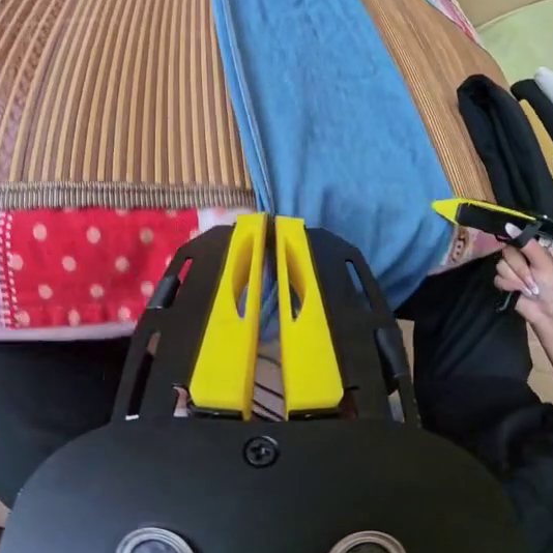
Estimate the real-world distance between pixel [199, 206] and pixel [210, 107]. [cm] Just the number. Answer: 8.5
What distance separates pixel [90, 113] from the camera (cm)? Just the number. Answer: 16.2
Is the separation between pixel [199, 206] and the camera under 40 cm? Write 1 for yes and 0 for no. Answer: 1
